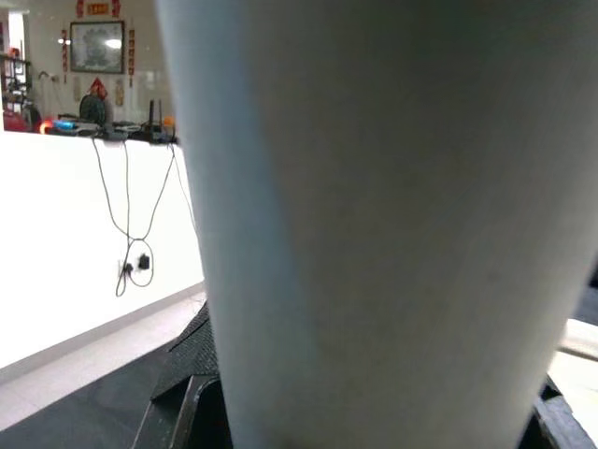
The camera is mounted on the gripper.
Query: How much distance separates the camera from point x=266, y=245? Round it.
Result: 5 centimeters
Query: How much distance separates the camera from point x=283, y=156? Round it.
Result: 4 centimeters
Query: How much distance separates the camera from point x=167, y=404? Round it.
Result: 6 centimeters
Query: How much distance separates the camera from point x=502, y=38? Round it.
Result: 4 centimeters
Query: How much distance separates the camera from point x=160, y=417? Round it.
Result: 6 centimeters
